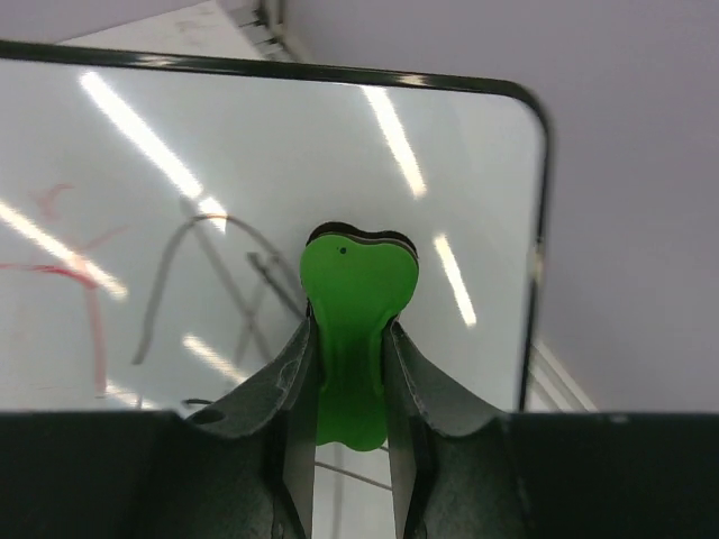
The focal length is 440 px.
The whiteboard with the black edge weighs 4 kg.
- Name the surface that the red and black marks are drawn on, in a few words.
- A glossy whiteboard
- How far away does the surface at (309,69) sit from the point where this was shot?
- ~15.8 cm
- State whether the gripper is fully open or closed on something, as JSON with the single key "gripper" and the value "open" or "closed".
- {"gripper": "closed"}
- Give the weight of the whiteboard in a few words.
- 4 kg
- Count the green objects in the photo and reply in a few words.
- One green object
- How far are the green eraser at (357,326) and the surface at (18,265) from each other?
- ~12.3 cm
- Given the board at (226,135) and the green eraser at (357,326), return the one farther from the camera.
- The board
